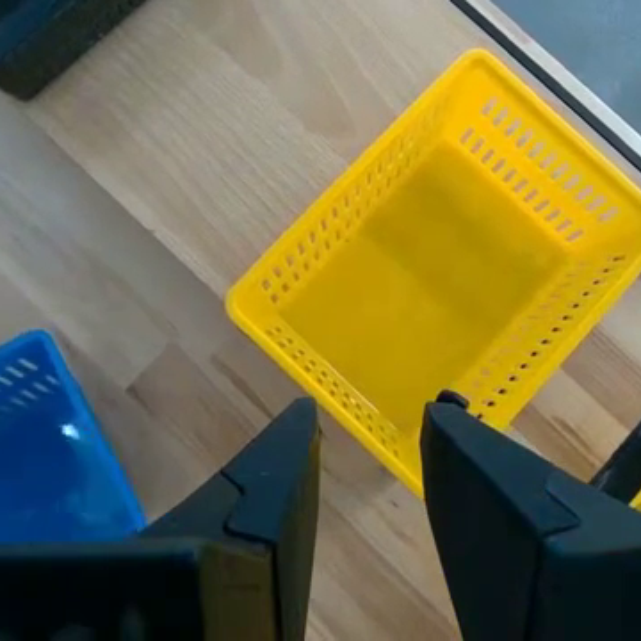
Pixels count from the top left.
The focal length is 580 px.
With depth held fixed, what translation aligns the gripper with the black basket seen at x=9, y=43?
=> Centering the claw on the black basket seen at x=9, y=43 means moving it 141 mm to the left and 81 mm up.
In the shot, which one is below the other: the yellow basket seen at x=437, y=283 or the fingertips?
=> The fingertips appear below the yellow basket seen at x=437, y=283 in the shot.
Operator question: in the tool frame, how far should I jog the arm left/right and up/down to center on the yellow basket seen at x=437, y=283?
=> To center the yellow basket seen at x=437, y=283 on the tool axis, the gripper moves 51 mm to the right and 31 mm down.
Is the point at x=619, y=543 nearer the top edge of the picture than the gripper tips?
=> No.
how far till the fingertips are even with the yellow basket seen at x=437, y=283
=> The fingertips would draw even with the yellow basket seen at x=437, y=283 after a forward move of 191 mm.
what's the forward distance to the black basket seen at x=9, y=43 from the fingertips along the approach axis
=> Depth-wise, along the approach, the black basket seen at x=9, y=43 lies in front of the fingers by 170 mm.
